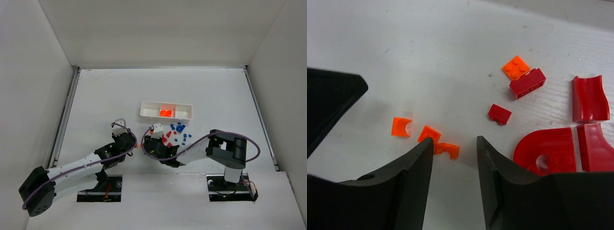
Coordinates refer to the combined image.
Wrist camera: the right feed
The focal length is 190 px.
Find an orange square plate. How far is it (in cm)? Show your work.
Position in the image: (515, 67)
Edges: (507, 75), (524, 62)
Size in the image = √((524 - 507)² + (75 - 62)²) = 21 px
Real size ≈ 1.6 cm
Distance from the camera = focal length × real size / size in the image = 190 × 1.6 / 21 = 14.5 cm
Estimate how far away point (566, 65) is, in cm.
14.1
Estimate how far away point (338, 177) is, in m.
0.189
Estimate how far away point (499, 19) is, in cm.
16.1
